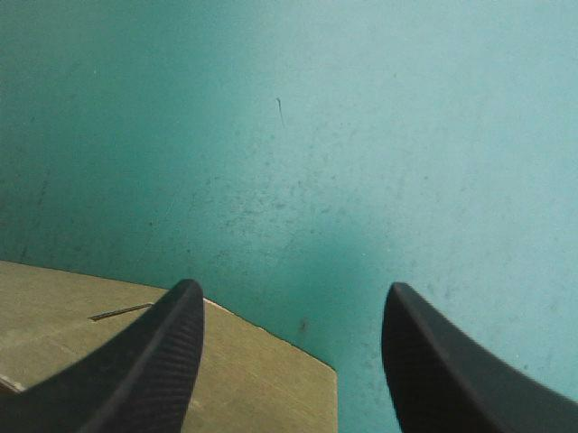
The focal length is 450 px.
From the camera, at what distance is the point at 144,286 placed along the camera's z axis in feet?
0.965

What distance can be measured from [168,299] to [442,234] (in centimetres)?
21.3

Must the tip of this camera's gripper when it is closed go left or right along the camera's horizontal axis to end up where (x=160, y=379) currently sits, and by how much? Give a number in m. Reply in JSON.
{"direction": "left", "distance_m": 0.026}

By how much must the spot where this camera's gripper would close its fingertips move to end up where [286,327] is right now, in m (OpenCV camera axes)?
(-0.002, 0.052, 0.163)

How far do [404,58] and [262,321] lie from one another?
0.193 meters

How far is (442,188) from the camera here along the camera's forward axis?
0.280 metres

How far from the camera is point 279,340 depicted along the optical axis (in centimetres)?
28.0

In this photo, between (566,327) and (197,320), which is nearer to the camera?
(197,320)

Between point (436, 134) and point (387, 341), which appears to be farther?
point (436, 134)

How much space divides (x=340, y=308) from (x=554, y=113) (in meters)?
0.178

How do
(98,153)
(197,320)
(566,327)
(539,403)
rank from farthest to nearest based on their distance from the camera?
(98,153) > (566,327) > (197,320) > (539,403)

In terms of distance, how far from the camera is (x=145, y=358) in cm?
8.0

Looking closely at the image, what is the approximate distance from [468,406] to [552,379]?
24.3cm

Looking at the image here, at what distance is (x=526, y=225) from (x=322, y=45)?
0.557 feet

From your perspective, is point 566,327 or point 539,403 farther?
point 566,327

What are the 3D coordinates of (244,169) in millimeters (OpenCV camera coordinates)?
(-29, -18, 296)

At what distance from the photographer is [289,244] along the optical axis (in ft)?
0.950

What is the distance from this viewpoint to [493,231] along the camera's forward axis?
10.79 inches

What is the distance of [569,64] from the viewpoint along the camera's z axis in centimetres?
27.6

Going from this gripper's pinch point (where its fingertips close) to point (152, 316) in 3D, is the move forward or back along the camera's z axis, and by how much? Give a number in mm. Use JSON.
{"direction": "back", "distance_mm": 26}

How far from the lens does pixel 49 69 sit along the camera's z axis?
0.314 meters

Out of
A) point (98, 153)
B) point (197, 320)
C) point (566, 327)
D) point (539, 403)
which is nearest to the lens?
point (539, 403)

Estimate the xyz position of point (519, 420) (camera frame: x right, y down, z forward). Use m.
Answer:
(0.032, 0.032, 0.063)

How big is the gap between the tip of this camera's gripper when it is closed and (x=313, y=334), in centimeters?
17.1

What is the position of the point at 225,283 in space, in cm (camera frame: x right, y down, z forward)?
(-4.1, 5.8, 29.2)

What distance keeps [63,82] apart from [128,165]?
7.5cm

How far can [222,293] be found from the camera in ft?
0.957
